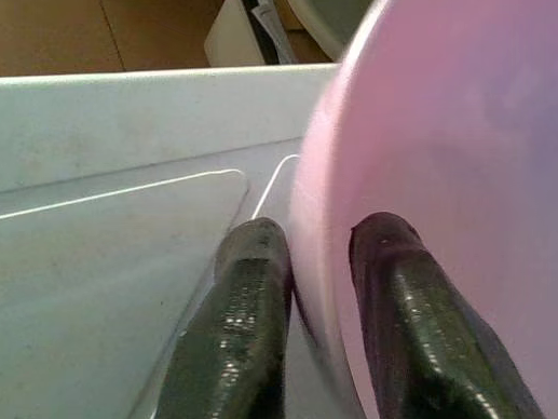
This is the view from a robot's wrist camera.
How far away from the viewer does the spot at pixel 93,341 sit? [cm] Around 9.6 centimeters.
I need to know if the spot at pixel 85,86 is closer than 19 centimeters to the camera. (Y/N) Y
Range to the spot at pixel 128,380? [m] The camera is 0.098 meters from the spot at pixel 128,380.
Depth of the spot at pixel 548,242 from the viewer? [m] Around 0.156 meters.
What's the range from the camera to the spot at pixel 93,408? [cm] Approximately 9.3 centimeters.
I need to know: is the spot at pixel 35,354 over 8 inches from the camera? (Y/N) N
